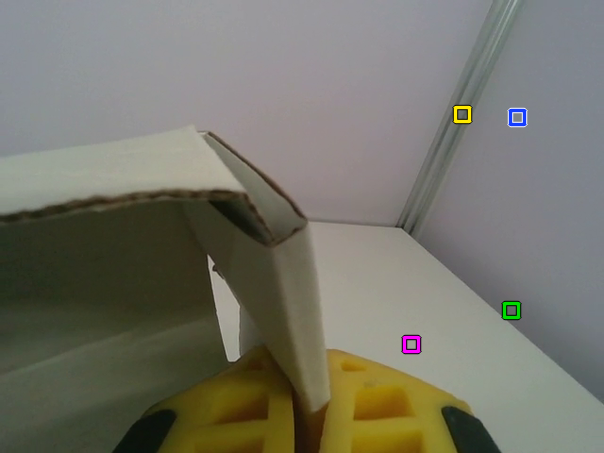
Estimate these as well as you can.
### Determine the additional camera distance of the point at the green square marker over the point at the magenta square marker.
Looks like 17.4 cm.

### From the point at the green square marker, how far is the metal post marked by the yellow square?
The distance is about 36.5 cm.

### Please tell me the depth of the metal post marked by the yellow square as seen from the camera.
The metal post marked by the yellow square sits about 69.5 cm away.

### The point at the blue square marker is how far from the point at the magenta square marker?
Just about 43.5 cm.

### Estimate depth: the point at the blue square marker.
The point at the blue square marker sits about 60.8 cm away.

